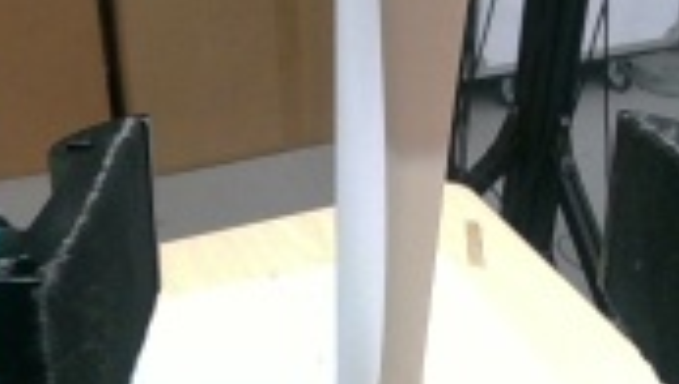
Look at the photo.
camera depth of the spot at x=543, y=166 - 161 centimetres
estimated depth of the spot at x=194, y=299 - 64 centimetres
sensor-to-spot at x=331, y=346 distance - 60 centimetres
depth reading for the spot at x=504, y=186 - 167 centimetres
the spot at x=272, y=68 depth (from camera) - 207 centimetres
depth at the spot at x=127, y=96 - 197 centimetres
the spot at x=190, y=103 z distance from camera - 203 centimetres
3D distance between the spot at x=272, y=68 and the spot at x=190, y=103 - 22 centimetres
